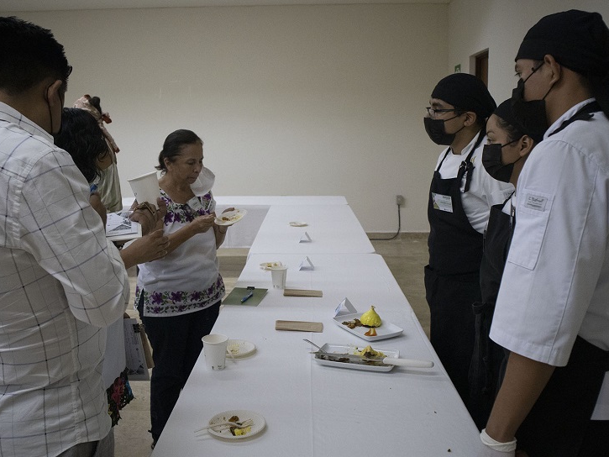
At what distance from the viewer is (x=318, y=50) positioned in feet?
24.1

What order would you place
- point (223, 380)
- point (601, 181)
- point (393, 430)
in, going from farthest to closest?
point (223, 380), point (393, 430), point (601, 181)

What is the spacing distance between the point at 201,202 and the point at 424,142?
5.43 metres

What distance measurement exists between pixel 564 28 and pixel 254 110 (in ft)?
21.5

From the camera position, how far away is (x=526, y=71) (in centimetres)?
126

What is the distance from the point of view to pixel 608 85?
46.7 inches

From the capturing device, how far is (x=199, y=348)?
2511 millimetres

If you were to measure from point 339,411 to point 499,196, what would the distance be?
109cm

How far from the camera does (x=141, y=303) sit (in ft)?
8.08

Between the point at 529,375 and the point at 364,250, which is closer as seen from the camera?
the point at 529,375

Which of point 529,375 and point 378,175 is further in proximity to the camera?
point 378,175

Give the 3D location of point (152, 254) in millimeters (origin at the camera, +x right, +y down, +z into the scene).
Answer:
(-502, 87, 1805)

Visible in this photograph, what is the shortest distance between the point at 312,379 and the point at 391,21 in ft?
21.6

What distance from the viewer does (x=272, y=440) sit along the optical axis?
1.31m

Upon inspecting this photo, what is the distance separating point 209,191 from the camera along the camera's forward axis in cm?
274

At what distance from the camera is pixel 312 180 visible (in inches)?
300

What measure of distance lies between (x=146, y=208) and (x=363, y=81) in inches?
226

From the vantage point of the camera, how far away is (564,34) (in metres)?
1.15

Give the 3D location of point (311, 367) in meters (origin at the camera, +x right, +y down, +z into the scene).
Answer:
(0.02, 0.43, 1.71)

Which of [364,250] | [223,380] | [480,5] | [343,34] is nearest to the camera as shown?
[223,380]

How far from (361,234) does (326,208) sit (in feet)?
4.15

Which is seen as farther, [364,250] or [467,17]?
[467,17]

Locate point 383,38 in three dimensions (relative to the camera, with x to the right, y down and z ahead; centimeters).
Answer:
(104, -250, 733)
